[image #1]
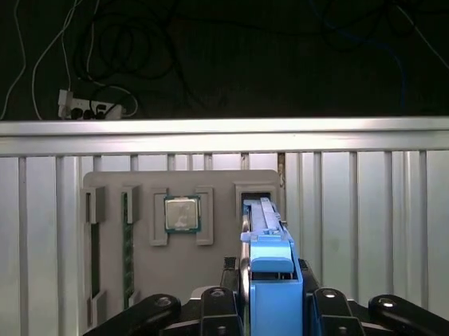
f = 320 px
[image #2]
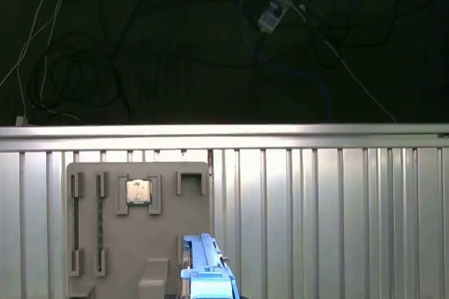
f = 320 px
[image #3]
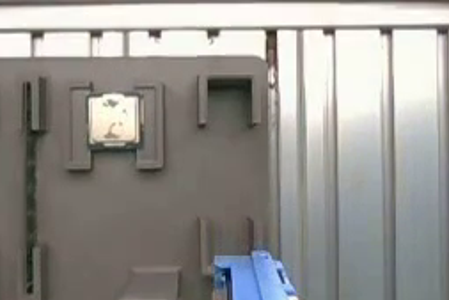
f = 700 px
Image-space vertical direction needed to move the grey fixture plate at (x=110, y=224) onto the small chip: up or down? Up
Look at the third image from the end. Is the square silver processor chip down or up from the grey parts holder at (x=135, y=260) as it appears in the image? Up
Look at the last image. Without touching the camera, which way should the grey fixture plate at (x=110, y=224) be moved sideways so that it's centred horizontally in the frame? Right
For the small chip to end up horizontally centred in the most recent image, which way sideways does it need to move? Right
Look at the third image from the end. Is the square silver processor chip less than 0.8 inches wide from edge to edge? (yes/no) No
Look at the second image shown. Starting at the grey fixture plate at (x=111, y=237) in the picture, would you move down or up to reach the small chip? Up
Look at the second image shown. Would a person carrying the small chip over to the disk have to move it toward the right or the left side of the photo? Right
